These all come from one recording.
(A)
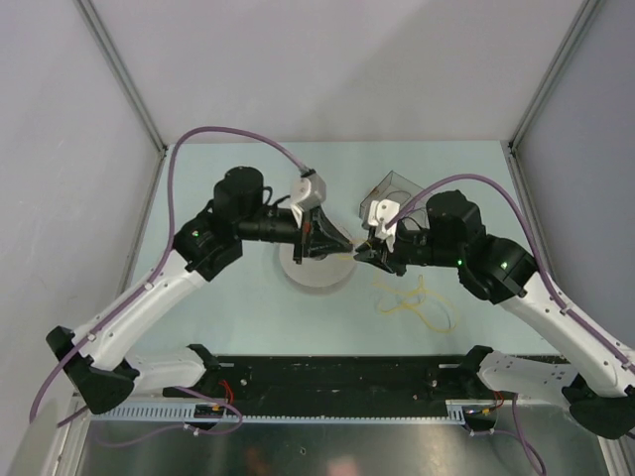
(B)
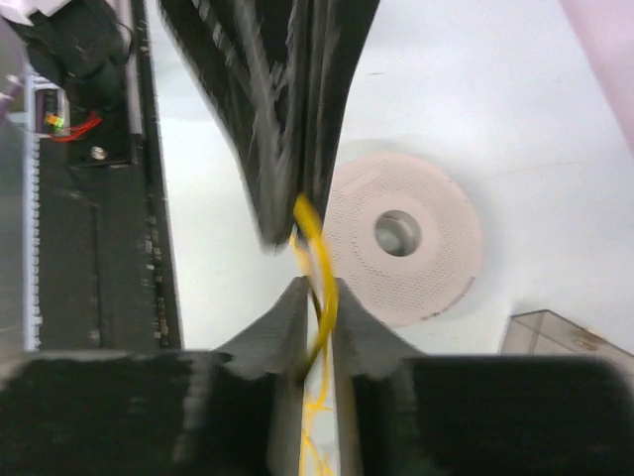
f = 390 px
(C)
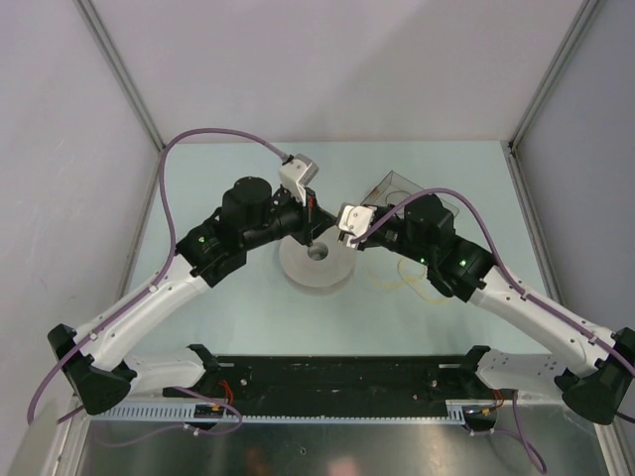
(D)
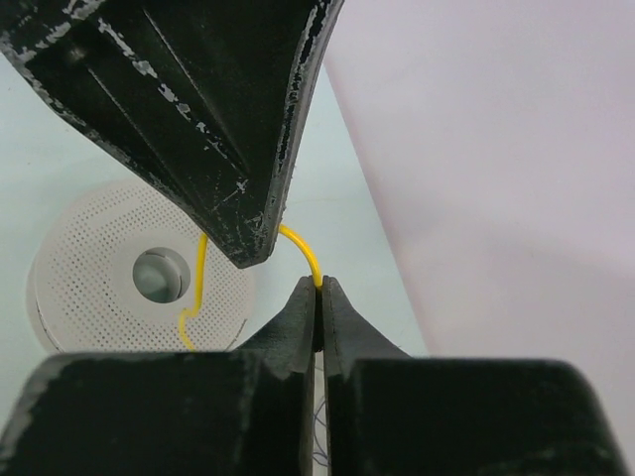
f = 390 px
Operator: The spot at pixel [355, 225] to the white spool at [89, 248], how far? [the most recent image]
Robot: 17.1 inches
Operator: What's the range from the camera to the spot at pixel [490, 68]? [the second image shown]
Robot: 23.9 inches
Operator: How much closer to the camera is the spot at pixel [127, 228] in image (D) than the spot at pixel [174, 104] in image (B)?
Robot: 5.9 inches
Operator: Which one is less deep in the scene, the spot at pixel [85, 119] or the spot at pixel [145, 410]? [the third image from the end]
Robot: the spot at pixel [145, 410]
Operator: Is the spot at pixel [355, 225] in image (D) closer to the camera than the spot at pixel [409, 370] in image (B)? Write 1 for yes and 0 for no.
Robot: 0
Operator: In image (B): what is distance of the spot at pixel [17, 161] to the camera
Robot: 17.8 inches
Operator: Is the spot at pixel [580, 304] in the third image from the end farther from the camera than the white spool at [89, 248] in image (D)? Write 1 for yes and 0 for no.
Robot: 1
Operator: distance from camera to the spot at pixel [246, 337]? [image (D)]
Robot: 18.6 inches
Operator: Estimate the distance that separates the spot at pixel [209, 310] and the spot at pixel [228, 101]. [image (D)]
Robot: 12.7 inches
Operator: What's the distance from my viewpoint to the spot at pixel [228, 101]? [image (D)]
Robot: 3.5 inches
